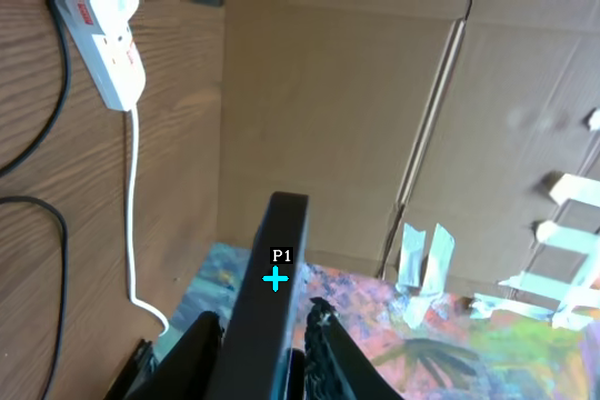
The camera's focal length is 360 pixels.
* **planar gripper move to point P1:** Right 0.6 cm, up 1.8 cm
